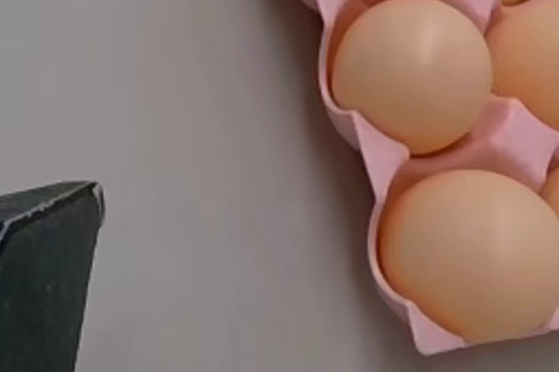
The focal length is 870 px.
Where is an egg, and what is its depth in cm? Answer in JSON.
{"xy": [474, 245], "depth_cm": 19.0}
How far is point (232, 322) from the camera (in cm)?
19.1
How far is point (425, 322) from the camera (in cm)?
19.0
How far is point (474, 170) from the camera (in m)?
0.21
